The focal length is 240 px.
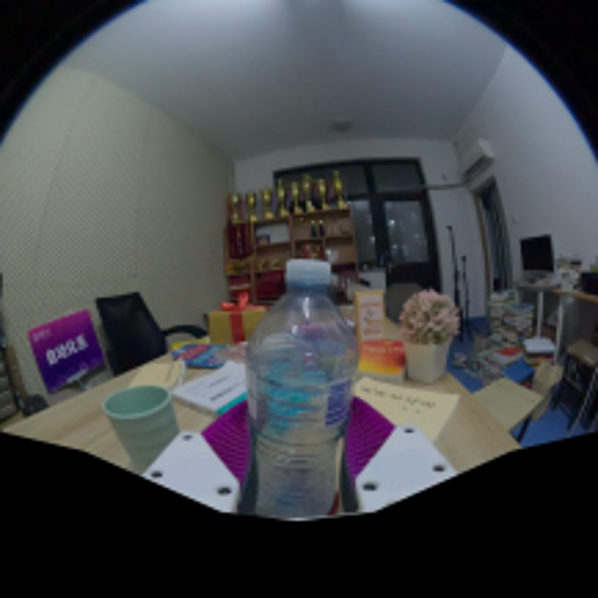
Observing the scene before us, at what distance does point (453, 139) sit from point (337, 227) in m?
2.700

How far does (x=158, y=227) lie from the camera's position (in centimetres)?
203.7

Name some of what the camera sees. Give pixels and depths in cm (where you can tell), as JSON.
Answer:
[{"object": "green cup", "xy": [141, 423], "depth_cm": 16.0}, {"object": "water bottle", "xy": [304, 381]}]

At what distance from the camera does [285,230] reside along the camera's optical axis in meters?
3.361

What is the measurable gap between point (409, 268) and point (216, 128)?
336.0cm

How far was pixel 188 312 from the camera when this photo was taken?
2.507 meters

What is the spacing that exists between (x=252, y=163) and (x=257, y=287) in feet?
6.874

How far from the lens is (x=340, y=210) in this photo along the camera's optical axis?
3146mm

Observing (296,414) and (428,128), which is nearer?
(296,414)

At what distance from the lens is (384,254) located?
3.316m

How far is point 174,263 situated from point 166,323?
2.147ft

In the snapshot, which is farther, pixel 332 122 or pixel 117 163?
pixel 332 122

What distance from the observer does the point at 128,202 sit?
1.605m

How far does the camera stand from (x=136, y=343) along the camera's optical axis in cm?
128.7

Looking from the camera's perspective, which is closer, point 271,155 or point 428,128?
point 428,128

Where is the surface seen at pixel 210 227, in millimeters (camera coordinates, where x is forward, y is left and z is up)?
(3004, 1190, 970)

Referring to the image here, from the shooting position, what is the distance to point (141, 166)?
168.4 centimetres

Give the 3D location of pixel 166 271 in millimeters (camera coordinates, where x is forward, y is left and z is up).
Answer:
(2183, 1348, 284)
